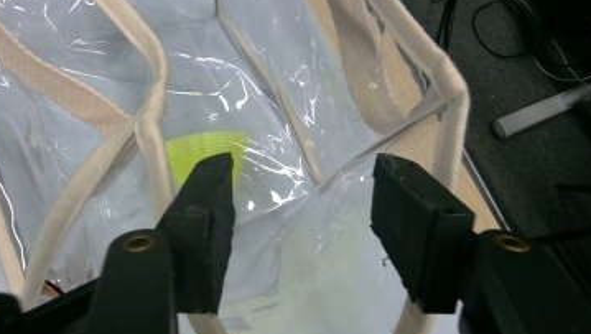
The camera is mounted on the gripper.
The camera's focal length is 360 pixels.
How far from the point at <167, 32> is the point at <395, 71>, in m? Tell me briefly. It's about 0.252 m.
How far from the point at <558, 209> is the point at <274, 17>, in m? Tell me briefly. It's about 1.272 m.
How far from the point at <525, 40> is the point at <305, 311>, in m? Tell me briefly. It's about 1.562 m.
